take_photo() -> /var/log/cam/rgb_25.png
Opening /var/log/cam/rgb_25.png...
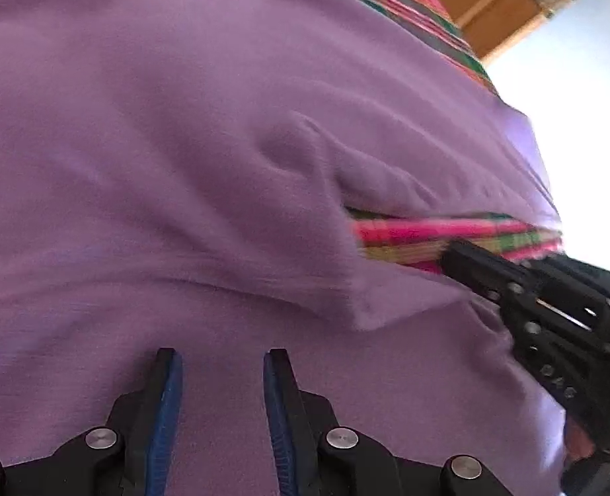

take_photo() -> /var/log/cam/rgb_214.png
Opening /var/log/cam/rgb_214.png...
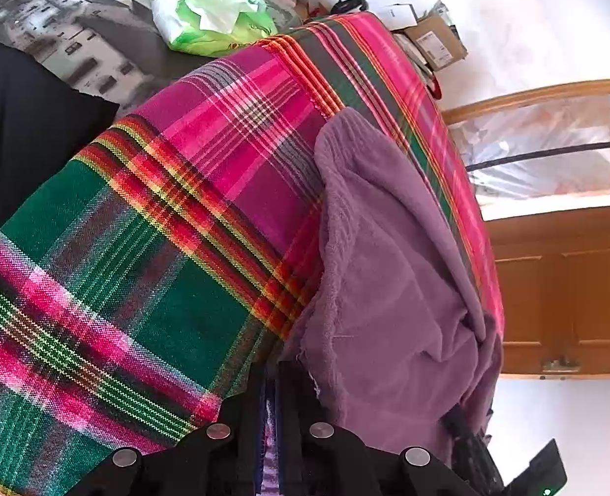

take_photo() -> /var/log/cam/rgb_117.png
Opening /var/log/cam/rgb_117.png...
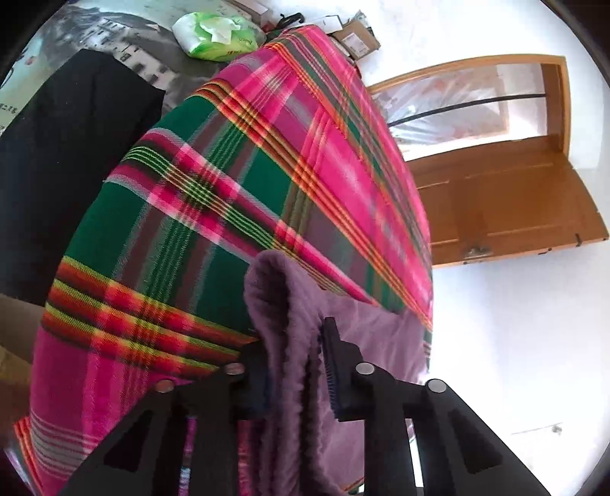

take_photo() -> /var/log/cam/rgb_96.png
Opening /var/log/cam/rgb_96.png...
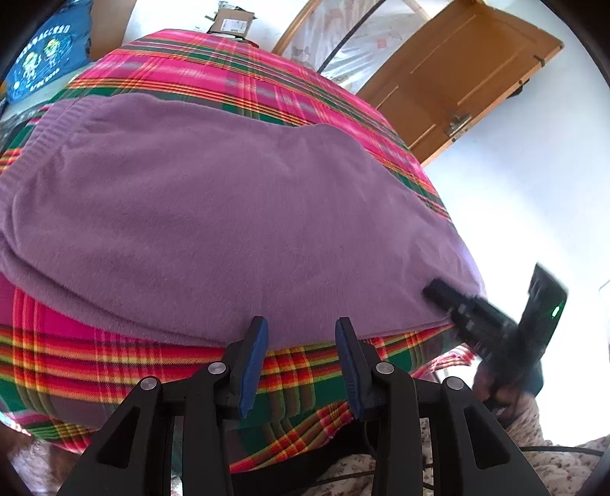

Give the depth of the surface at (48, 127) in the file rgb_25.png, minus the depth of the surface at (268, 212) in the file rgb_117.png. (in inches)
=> -1.3 inches.
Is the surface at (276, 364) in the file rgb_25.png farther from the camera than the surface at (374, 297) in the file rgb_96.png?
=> No.
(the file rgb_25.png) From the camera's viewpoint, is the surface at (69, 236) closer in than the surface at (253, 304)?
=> Yes.
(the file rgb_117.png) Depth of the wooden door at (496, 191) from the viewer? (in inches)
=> Around 43.6 inches.
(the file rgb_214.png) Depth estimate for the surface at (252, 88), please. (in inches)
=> Around 5.7 inches.
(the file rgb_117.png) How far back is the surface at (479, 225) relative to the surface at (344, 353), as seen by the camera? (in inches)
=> Around 40.1 inches.
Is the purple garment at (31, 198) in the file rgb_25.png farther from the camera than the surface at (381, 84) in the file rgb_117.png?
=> No.
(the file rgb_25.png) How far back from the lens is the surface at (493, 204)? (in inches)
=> Around 11.4 inches.
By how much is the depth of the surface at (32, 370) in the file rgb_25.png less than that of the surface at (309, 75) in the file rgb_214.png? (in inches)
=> 3.5 inches.
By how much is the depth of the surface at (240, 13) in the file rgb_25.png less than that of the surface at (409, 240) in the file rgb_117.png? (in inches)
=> 10.6 inches.
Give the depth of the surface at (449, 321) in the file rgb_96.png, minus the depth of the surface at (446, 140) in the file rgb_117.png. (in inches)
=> -48.2 inches.
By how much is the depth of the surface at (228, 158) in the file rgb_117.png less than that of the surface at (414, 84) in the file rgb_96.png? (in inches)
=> 36.9 inches.
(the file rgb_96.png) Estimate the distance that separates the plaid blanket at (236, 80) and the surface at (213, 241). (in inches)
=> Around 11.5 inches.
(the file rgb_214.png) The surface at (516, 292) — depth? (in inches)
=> Around 47.0 inches.
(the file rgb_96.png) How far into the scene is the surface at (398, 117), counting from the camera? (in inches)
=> Around 47.0 inches.
